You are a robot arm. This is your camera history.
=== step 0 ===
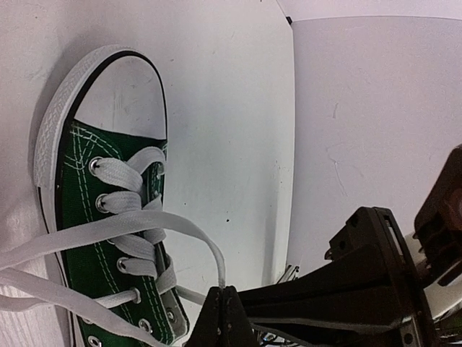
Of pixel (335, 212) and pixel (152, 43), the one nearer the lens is pixel (152, 43).
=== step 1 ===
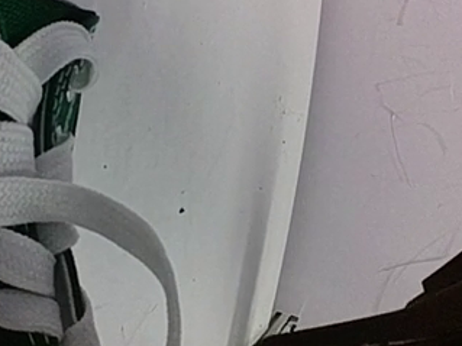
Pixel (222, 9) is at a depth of 12 in.
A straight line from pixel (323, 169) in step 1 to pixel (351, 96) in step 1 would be 4 in long.
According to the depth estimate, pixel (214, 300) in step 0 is 3 in from the camera.
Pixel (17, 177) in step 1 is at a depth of 4 in.
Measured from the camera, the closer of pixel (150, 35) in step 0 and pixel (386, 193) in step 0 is pixel (150, 35) in step 0.
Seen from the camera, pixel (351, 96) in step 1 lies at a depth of 26 in.
